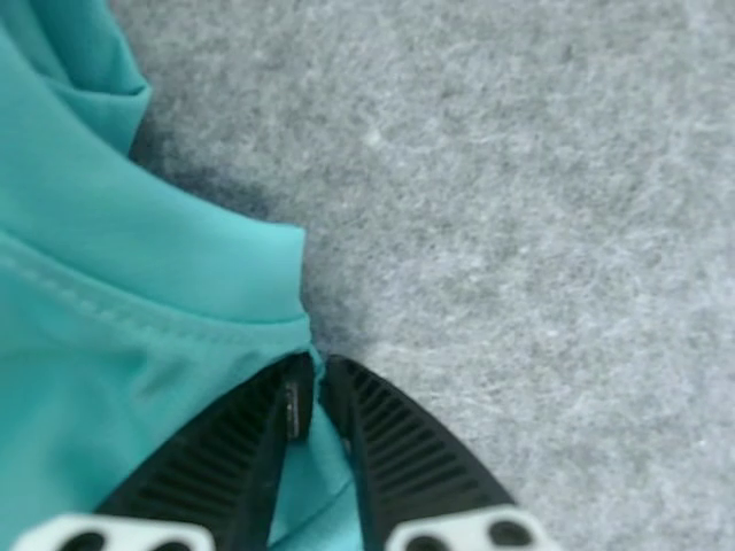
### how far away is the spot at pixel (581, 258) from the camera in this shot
Roughly 120 millimetres

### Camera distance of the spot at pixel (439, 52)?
Roughly 117 millimetres

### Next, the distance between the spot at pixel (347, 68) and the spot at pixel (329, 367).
Roughly 68 millimetres

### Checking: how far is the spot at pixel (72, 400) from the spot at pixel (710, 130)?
Roughly 157 millimetres

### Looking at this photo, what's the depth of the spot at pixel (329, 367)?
Roughly 118 millimetres

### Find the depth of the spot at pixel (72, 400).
Roughly 120 millimetres

